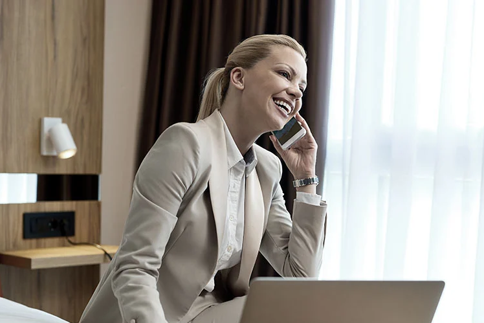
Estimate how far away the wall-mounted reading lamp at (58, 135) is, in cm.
436.7
